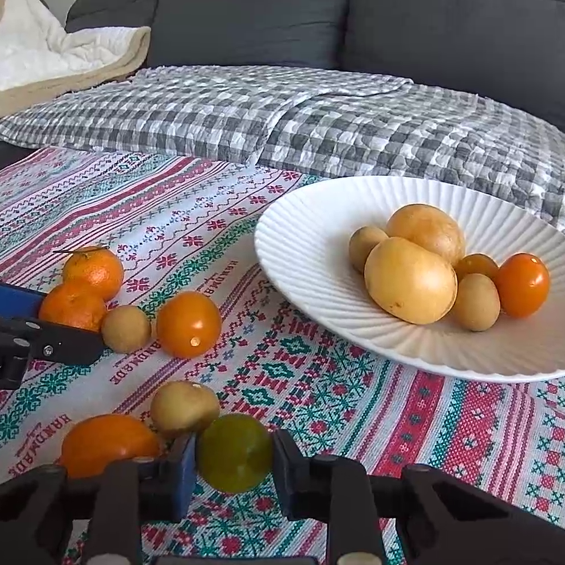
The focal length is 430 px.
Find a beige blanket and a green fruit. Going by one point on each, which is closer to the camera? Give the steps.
Beige blanket: at (19, 62), depth ≈ 93.9 cm
Green fruit: at (234, 452), depth ≈ 13.1 cm
Depths: 13.1 < 93.9
Answer: green fruit
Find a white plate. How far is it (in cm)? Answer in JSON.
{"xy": [311, 228], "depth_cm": 25.3}
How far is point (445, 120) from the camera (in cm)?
37.7
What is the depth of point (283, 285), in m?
0.186
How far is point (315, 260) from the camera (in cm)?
23.4
